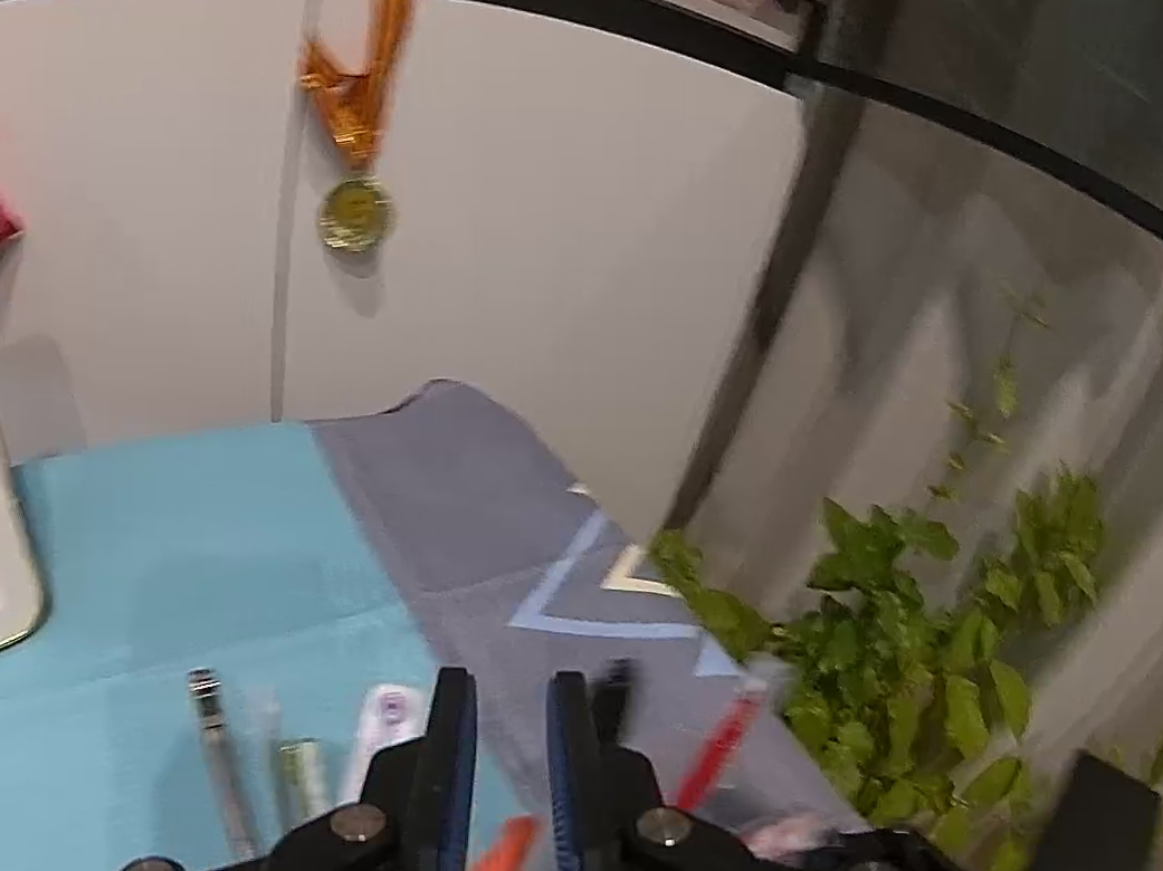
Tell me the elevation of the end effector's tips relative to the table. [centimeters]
15.6

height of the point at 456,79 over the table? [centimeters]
23.4

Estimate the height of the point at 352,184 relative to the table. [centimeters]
13.5

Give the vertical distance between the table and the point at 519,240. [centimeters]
9.0

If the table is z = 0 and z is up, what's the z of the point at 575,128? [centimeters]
20.7

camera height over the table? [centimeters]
26.2

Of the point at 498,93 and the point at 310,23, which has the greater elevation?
point at 310,23

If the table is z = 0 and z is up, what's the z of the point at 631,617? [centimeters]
0.0

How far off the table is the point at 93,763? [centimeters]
0.0

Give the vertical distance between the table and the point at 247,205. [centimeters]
11.4

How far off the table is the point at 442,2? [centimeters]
30.1

